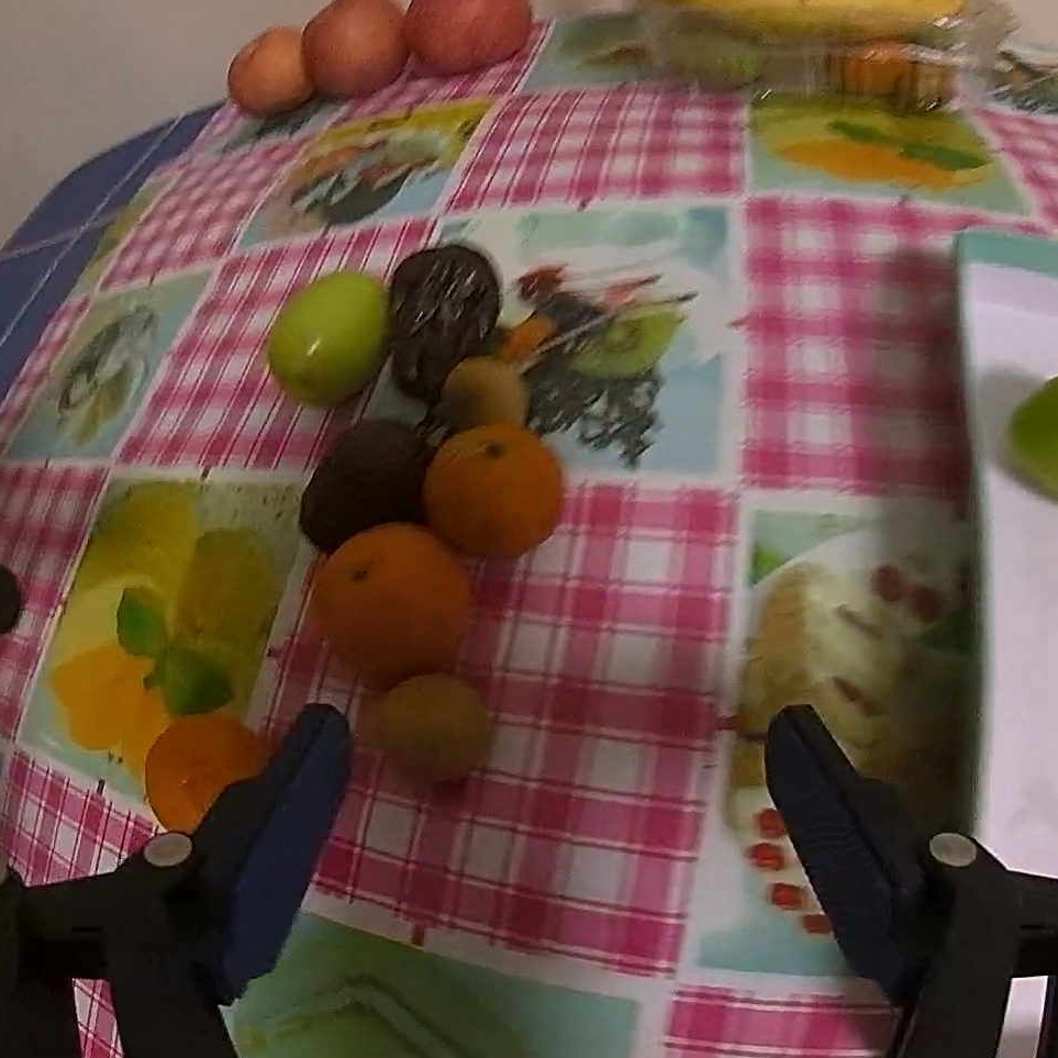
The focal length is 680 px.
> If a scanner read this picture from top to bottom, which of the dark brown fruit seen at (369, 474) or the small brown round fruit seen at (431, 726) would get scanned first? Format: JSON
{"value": "the dark brown fruit"}
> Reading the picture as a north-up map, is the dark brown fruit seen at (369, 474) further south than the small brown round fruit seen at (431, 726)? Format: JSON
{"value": "no"}
